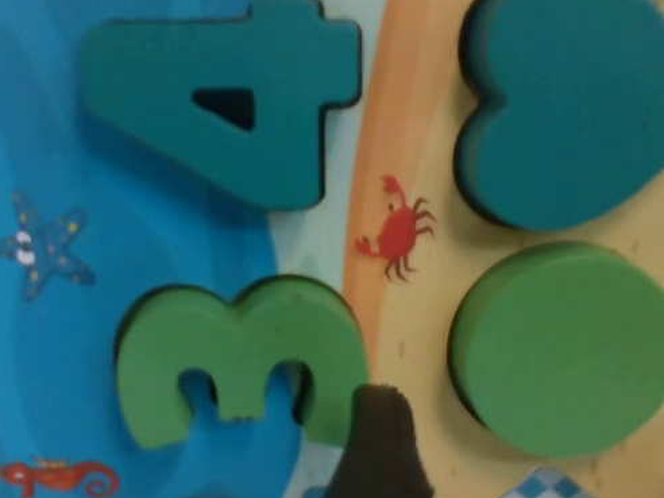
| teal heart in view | Yes. |
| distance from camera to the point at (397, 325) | 13.6 centimetres. |
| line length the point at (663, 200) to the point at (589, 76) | 2.6 centimetres. |
